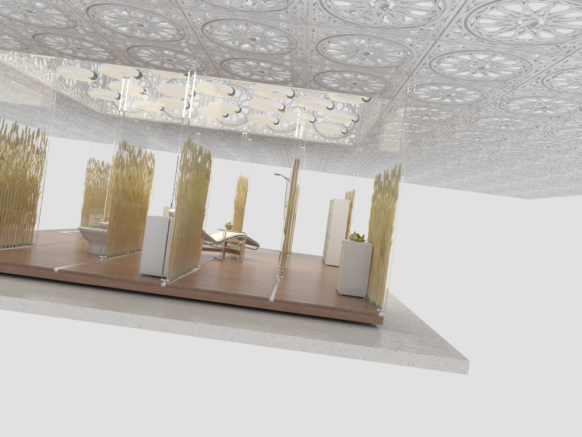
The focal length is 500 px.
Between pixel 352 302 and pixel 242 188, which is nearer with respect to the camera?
pixel 352 302

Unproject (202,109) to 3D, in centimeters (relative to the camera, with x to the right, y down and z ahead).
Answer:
(-112, -137, 636)

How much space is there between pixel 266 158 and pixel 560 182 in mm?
8900

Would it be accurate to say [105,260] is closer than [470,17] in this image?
No

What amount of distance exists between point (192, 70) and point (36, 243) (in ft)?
13.3

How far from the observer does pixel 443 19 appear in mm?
4328

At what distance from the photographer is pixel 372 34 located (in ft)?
16.0

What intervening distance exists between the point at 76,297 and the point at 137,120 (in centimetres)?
336

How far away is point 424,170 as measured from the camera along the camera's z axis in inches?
583

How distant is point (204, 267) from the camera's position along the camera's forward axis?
778cm

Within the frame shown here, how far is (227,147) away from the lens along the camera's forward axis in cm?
1555

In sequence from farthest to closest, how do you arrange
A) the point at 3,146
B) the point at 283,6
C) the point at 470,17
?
1. the point at 3,146
2. the point at 283,6
3. the point at 470,17

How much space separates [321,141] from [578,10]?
8.39m

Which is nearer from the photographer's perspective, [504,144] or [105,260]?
[105,260]

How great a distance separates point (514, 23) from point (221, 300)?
156 inches

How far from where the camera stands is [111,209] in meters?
7.11

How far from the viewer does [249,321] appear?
5154 mm

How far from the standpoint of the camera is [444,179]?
16335mm

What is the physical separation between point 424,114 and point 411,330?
11.8ft

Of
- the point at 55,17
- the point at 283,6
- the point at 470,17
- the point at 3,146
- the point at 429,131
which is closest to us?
the point at 470,17

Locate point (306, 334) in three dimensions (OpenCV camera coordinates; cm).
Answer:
(15, 113, 488)

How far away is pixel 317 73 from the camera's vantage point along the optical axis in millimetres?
6409

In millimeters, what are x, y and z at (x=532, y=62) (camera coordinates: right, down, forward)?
(2412, -1556, 5027)
